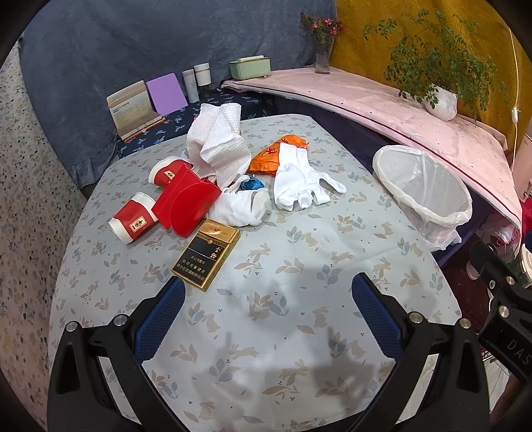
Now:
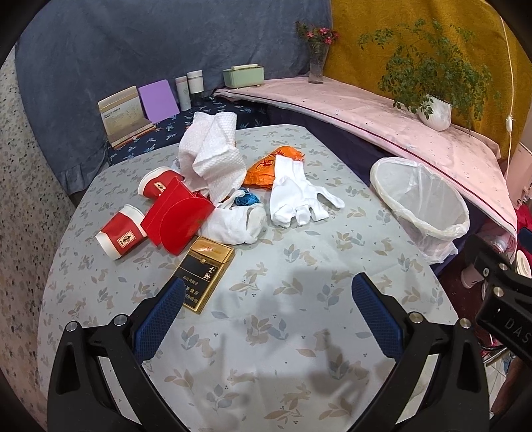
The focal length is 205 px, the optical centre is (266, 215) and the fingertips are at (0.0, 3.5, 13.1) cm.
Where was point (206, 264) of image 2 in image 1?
[213, 244]
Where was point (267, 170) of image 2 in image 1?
[272, 158]
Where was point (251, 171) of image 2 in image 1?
[256, 158]
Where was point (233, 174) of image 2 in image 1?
[238, 161]
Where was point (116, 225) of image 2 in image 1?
[128, 211]
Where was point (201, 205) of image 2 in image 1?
[209, 189]
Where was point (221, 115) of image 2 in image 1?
[226, 106]
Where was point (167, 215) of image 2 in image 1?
[177, 200]
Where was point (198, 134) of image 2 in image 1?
[205, 124]
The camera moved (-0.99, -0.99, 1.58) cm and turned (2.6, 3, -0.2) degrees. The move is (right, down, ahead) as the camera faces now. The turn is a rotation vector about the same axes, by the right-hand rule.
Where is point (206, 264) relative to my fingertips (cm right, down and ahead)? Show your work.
Same point in image 1: (213, 244)
Lens distortion: too large to triangulate
Depth ≈ 23.9 cm
Right of the camera ≈ -7.3 cm
Down from the camera ≈ 5.9 cm
From the fingertips = (right, down, depth) − fingertips = (-7.3, 5.9, 23.9) − (0.0, 3.5, 13.1) = (-7.3, 2.4, 10.8) cm
Between the fingers? no
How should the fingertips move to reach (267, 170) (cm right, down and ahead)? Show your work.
Same point in image 1: (272, 158)
Lens distortion: small
Without the rotation = (272, 158) rotated by (-2.6, -3, 0.2) degrees = (261, 168)
Disparity in x = 261 − 267 = -6 px, too small to triangulate
Depth ≈ 34.5 cm
Right of the camera = (x − centre x) × depth ÷ focal length = (267 − 266) × 34.5 ÷ 205 = 0.2 cm
Down from the camera = (y − centre y) × depth ÷ focal length = (170 − 215) × 34.5 ÷ 205 = -7.6 cm
From the fingertips = (right, down, depth) − fingertips = (0.2, -7.6, 34.5) − (0.0, 3.5, 13.1) = (0.2, -11.1, 21.4) cm
Between the fingers? no
